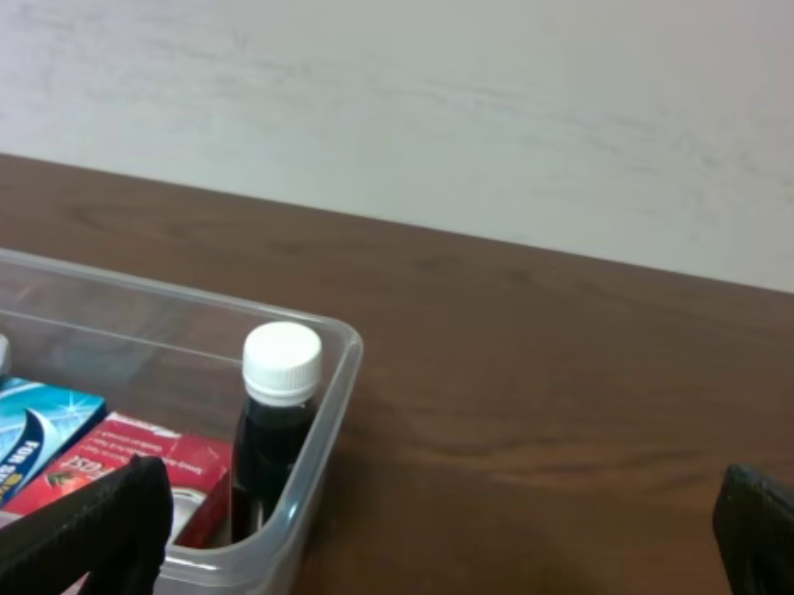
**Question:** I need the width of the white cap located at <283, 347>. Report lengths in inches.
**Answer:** It's about 1.1 inches across.

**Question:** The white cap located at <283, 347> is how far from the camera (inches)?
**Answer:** About 8.1 inches.

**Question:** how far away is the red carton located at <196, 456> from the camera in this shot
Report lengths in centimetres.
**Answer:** 24.8 centimetres or so.

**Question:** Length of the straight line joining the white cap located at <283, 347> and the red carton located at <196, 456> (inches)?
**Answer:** That's roughly 3.3 inches.

